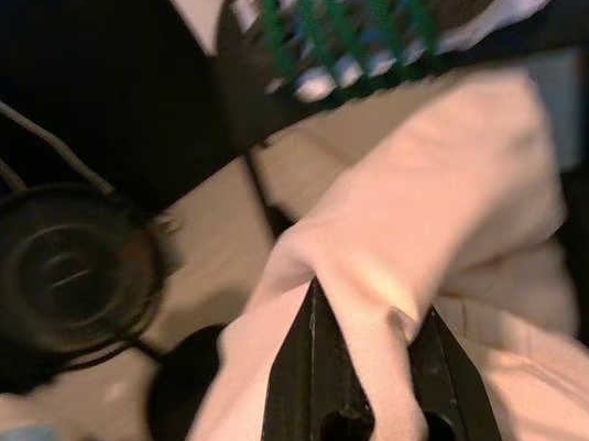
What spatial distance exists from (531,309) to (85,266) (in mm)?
867

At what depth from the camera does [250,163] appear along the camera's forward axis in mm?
573

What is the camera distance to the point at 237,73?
520mm

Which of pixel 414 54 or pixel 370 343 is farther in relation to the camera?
pixel 414 54

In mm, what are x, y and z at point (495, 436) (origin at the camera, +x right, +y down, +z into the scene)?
(29, 31, 64)

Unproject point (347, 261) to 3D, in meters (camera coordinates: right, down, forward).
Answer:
(0.010, 0.008, 0.085)

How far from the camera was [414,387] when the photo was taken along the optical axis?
67 mm

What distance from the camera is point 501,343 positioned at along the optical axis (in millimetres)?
110

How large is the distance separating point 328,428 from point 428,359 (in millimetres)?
19

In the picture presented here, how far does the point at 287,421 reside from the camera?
6.8cm

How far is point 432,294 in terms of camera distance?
0.264 feet

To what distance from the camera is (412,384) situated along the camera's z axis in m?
0.067

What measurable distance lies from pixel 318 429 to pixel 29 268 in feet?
2.941

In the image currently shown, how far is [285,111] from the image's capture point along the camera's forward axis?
20.31 inches

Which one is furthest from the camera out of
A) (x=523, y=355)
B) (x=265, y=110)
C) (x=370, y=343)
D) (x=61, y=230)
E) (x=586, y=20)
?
(x=61, y=230)

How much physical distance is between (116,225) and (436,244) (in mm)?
868

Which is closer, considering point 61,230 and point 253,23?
point 253,23

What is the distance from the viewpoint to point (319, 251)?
3.50 inches

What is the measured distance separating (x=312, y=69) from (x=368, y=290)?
40.9cm

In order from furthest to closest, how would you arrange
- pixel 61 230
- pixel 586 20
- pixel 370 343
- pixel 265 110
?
pixel 61 230 → pixel 265 110 → pixel 586 20 → pixel 370 343

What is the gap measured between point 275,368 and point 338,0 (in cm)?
40.8

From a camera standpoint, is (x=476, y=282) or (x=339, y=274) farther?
(x=476, y=282)

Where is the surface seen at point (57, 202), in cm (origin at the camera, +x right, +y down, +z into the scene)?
(-43.1, -3.2, 84.2)
